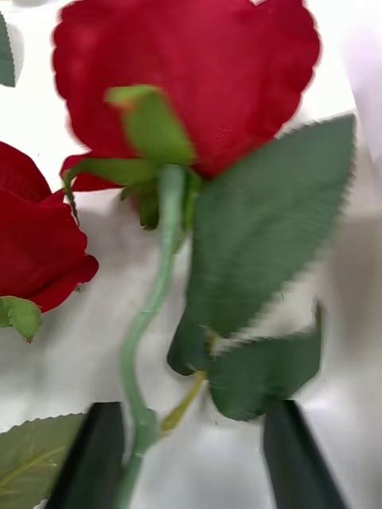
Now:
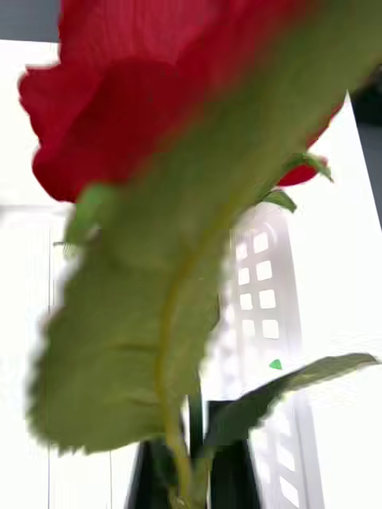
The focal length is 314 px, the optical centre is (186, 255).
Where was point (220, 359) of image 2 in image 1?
out of view
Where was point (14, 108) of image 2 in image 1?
out of view
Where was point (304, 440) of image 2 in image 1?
out of view
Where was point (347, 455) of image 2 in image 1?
out of view
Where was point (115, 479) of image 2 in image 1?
out of view
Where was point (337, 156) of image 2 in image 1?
out of view
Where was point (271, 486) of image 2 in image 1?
out of view
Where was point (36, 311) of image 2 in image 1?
out of view
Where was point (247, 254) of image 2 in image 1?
out of view
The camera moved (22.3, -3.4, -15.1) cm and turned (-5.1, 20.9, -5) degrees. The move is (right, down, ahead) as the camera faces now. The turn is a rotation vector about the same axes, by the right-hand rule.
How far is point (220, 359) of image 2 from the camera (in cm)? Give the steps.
In image 1: out of view, so can't triangulate
Estimated depth ≈ 31.8 cm
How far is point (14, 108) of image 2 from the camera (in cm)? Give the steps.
In image 1: out of view, so can't triangulate
Estimated depth ≈ 32.6 cm
